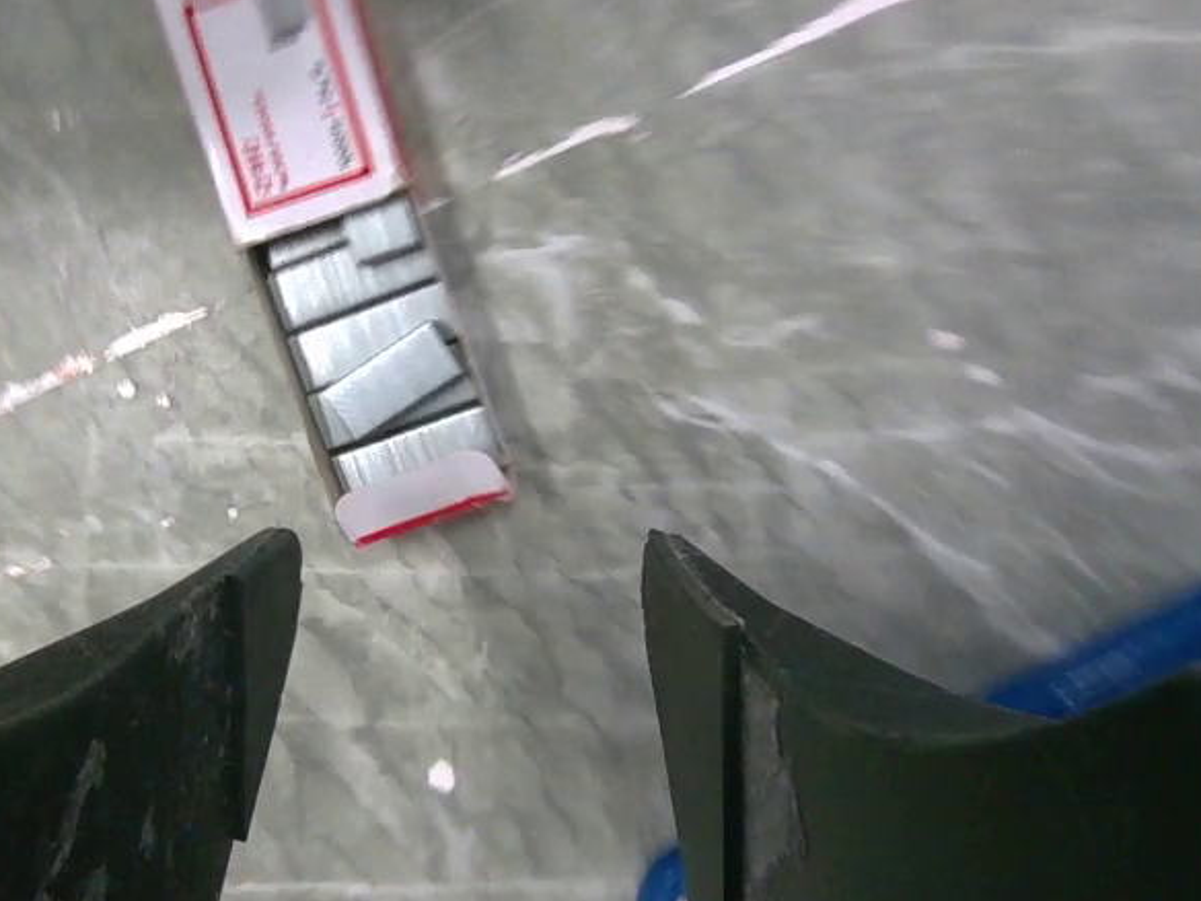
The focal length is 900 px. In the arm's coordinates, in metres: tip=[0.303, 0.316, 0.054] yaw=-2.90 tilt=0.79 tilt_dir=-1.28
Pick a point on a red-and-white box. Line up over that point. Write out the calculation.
Red-and-white box: at (290, 110)
Spot straight below the gripper: (486, 511)
Error right in the image ≈ -0.037 m
Error up in the image ≈ 0.080 m
Image right, in the arm's axes = (cos(yaw), sin(yaw)) = (cos(-2.90), sin(-2.90)) = (-0.971, -0.239)
Image up, in the arm's axes = (-sin(yaw), cos(yaw)) = (0.239, -0.971)
Move = error right × image right + error up × image up = -0.037 × (-0.971, -0.239) + 0.080 × (0.239, -0.971) = (0.055, -0.069) m
Target = tip + move = (0.303, 0.316) + (0.055, -0.069) = (0.358, 0.247) m
Length of the move = √(0.055² + (-0.069)²) = 0.088 m
Lined up before the move (within 0.02 m)? 0.088 ≥ 0.02, so no
